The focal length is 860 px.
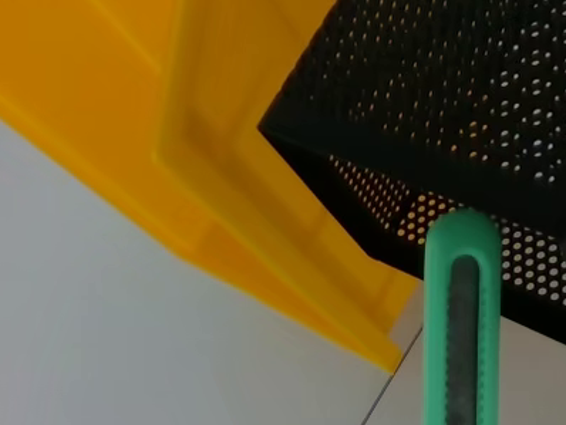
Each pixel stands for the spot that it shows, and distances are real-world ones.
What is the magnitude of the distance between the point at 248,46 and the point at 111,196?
0.168 m

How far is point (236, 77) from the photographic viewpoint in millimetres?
249

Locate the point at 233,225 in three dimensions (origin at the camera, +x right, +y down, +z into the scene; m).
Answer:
(-0.015, 0.004, 0.262)

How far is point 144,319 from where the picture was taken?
49.8cm

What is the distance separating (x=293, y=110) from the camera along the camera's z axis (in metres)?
0.186

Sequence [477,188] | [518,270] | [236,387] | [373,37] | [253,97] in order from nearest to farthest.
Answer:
1. [477,188]
2. [373,37]
3. [518,270]
4. [253,97]
5. [236,387]

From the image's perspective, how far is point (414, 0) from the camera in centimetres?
18.6

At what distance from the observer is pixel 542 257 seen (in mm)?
219

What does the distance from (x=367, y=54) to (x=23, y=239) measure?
17.05 inches

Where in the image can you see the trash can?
[155, 104]

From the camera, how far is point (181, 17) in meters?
0.222

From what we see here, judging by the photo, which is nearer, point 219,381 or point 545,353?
point 545,353

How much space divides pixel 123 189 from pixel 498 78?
25.5 centimetres

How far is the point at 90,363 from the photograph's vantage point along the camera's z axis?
501 mm

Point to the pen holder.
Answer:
[512,90]

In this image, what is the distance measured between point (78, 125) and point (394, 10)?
210 mm

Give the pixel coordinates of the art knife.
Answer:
[458,415]

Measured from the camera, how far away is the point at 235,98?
0.823ft

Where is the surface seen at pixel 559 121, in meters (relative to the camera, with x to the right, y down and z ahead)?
(0.049, -0.016, 0.158)

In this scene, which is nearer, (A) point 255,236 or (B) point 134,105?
(A) point 255,236
